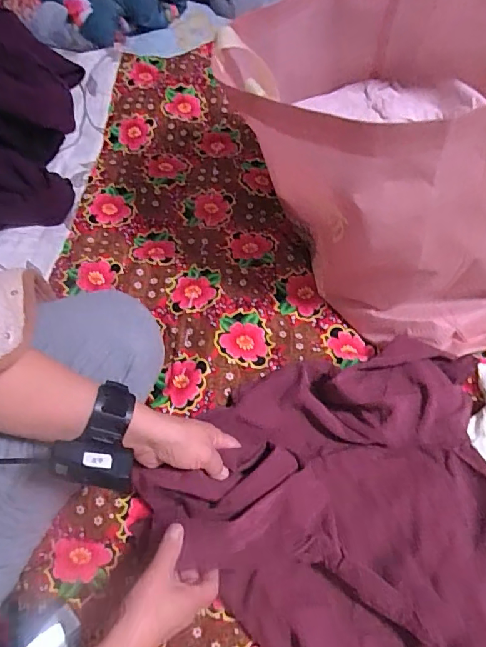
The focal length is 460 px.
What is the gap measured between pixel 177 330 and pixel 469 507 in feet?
1.288

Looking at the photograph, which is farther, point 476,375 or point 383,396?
point 476,375

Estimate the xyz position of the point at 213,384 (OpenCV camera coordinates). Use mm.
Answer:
(-38, 76, 575)

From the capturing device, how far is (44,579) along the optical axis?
0.482 metres

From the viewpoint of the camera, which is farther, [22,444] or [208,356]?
[208,356]

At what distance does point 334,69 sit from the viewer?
0.656 meters

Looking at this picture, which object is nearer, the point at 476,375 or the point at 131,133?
the point at 476,375

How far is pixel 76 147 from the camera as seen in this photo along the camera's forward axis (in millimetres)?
749

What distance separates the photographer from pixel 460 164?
0.406 m

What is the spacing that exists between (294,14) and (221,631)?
0.686 m

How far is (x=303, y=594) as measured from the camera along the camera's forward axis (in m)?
0.479

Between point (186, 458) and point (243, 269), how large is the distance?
1.017ft

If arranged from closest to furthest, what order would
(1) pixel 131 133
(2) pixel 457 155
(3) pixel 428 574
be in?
1. (2) pixel 457 155
2. (3) pixel 428 574
3. (1) pixel 131 133

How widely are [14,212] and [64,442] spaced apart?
42.7cm

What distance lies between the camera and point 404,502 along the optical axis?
505 millimetres

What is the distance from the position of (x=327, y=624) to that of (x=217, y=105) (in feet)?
2.510

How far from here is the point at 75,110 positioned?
77.6 cm

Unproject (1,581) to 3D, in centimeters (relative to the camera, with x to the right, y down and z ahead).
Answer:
(-25.5, 27.3, 47.5)

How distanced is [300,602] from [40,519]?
0.941 feet

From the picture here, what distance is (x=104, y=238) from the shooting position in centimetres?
69.1

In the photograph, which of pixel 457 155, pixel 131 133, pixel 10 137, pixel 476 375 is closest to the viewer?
pixel 457 155

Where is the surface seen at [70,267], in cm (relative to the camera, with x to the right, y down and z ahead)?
(-24.5, -7.8, 64.9)

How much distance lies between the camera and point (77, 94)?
0.797 m
